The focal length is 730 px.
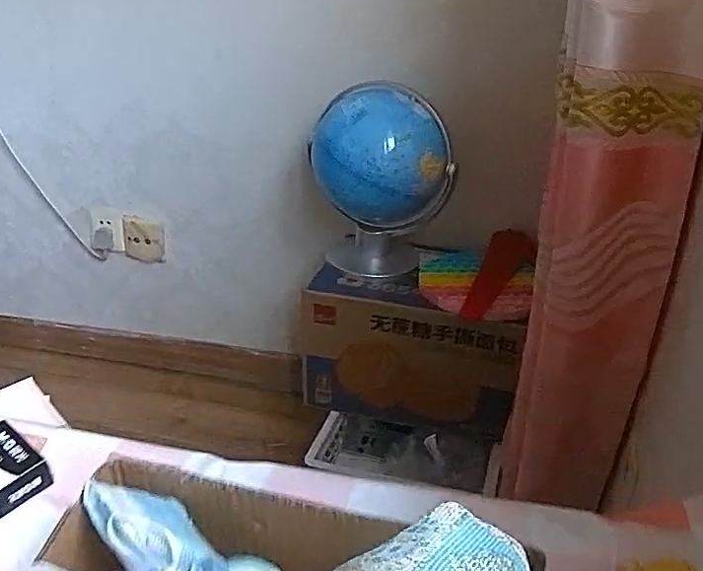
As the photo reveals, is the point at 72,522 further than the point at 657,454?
No

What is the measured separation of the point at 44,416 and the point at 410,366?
23.10 inches

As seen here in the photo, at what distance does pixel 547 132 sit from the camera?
1.09 meters

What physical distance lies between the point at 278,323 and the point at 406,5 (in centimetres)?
62.1

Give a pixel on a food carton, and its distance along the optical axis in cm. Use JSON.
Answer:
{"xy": [408, 354], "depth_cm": 103.7}

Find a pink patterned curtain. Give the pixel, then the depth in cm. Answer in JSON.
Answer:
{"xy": [627, 176], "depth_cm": 68.7}

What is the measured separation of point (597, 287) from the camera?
74.4 cm

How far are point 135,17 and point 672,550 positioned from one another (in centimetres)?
114.3

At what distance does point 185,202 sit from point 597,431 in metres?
0.82

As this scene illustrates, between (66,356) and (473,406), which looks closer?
(473,406)

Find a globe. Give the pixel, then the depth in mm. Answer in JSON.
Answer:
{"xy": [382, 162], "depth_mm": 975}

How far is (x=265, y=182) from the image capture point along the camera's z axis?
1.25m

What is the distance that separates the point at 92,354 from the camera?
1.51 m

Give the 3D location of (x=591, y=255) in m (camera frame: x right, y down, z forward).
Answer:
(0.242, -0.037, 0.728)

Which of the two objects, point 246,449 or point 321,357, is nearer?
point 321,357

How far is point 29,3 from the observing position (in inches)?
47.12

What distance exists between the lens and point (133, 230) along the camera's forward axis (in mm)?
1362

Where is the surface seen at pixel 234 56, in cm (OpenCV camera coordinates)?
(-19.2, -38.3, 116.8)

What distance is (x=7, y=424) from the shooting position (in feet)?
1.52

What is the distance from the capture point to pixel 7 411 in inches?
21.07
